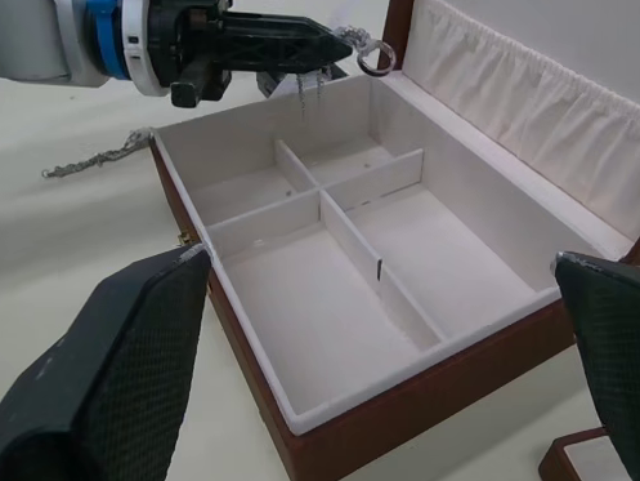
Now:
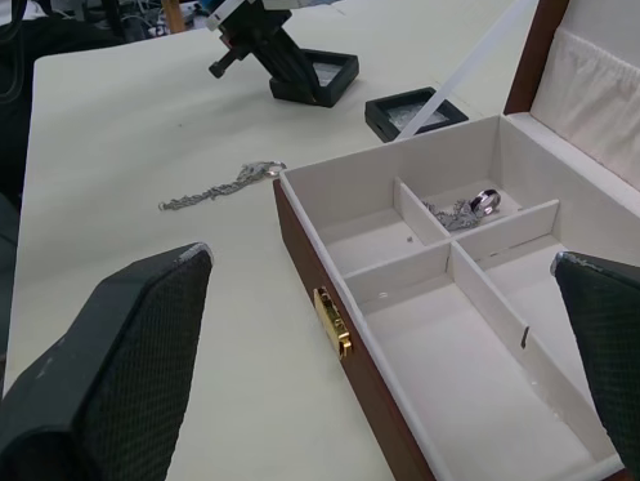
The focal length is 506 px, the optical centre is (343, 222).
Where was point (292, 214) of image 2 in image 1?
[166, 171]
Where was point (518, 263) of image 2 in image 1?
[386, 209]
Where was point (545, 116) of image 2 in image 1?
[412, 72]
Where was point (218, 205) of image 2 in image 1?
[105, 171]
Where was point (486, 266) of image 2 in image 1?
[356, 213]
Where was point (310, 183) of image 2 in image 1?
[185, 141]
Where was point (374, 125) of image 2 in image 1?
[263, 88]
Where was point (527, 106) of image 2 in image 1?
[398, 63]
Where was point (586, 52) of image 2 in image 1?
[440, 9]
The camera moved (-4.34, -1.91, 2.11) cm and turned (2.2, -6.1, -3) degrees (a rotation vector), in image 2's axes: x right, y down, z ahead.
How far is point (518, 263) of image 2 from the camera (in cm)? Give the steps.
Same point in image 1: (386, 209)
Lens distortion: small
With the camera's turn undone = (386, 209) rotated by (-2.2, 6.1, 3) degrees = (441, 232)
Parallax in x = 441 − 518 = -77 px
Pixels from centre = 441 − 343 = 98 px
Depth = (focal length × move right − pixels from centre × move ahead) / parallax = (506 × (-4.34) − 98 × 2.11) / (-77) = (-2196.04 − 206.78) / (-77) = -2402.82 / (-77) = 31.2 cm
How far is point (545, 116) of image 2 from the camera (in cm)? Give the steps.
Same point in image 1: (412, 72)
Lens distortion: small
With the camera's turn undone = (412, 72) rotated by (-2.2, 6.1, 3) degrees = (474, 95)
Parallax in x = 474 − 545 = -71 px
Pixels from centre = 474 − 343 = 131 px
Depth = (focal length × move right − pixels from centre × move ahead) / parallax = (506 × (-4.34) − 131 × 2.11) / (-71) = (-2196.04 − 276.41) / (-71) = -2472.45 / (-71) = 34.8 cm
